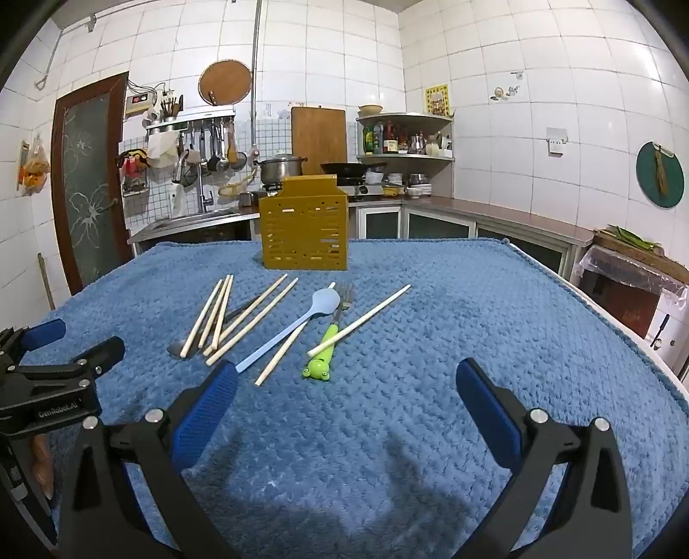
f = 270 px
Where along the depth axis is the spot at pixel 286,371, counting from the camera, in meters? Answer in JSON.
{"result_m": 0.229}

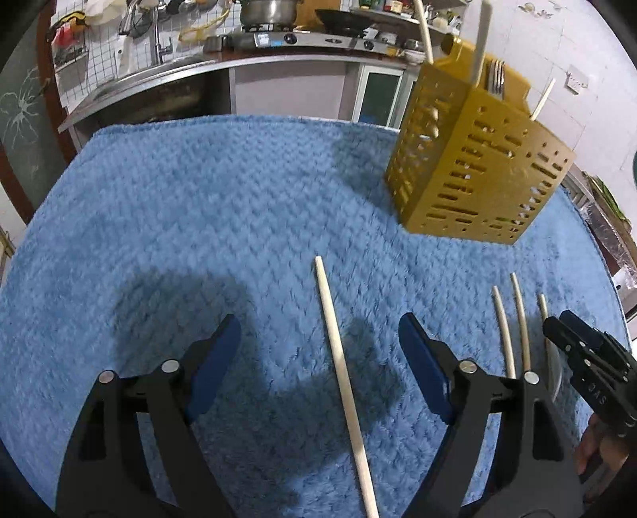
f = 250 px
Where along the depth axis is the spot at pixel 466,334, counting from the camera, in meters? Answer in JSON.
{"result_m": 0.143}

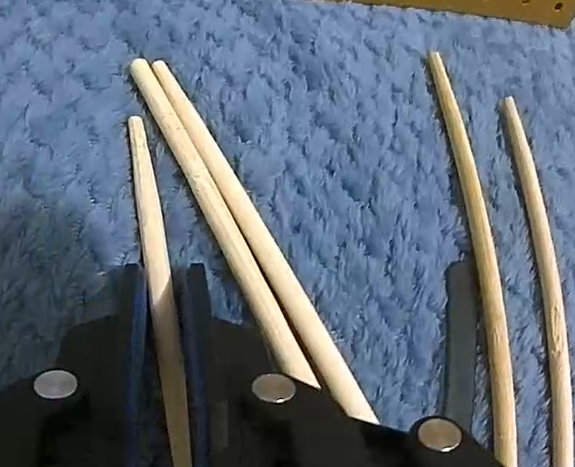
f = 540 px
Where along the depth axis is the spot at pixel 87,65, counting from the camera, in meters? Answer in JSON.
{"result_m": 0.148}

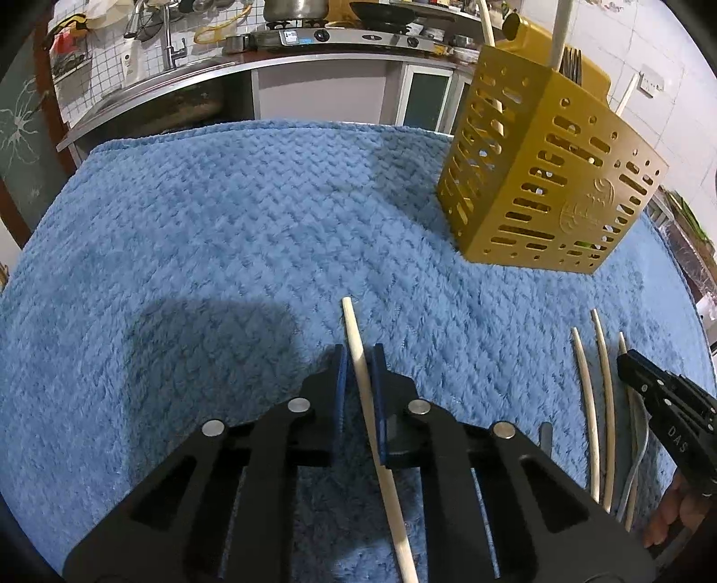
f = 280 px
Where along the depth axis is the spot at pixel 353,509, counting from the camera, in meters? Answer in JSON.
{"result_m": 0.085}

